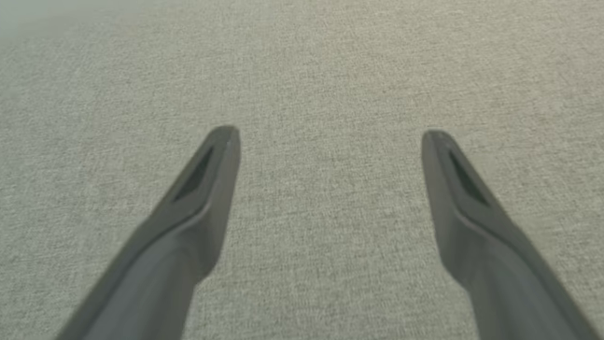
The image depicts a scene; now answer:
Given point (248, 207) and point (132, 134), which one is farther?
point (132, 134)

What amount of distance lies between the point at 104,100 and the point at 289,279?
178 mm

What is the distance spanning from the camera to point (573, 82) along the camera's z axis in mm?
244

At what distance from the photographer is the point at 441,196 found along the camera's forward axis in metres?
0.093

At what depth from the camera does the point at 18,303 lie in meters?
0.194

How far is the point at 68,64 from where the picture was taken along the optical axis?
1.076 feet

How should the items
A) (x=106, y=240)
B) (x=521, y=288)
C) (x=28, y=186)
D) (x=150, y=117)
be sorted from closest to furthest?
(x=521, y=288)
(x=106, y=240)
(x=28, y=186)
(x=150, y=117)

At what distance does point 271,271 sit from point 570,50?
0.723ft

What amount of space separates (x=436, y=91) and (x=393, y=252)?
0.106 meters

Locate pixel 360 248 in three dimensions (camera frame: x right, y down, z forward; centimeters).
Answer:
(2.4, 3.2, 19.2)

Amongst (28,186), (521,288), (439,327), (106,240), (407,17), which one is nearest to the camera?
(521,288)

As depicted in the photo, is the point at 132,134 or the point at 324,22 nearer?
the point at 132,134

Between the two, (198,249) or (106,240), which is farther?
(106,240)

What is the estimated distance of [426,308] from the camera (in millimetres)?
173

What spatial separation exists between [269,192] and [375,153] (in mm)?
55

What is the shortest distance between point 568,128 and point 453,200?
0.563 ft

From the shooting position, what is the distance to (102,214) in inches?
8.67

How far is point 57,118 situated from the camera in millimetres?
281

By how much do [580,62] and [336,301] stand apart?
203mm

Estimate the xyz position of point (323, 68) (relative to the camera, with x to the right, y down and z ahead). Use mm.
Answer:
(14, -63, 278)

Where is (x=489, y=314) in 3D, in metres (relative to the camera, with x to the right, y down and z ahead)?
(0.030, 0.023, 0.075)

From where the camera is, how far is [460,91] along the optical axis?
0.248 meters

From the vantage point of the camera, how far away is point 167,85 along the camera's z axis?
28.6 cm
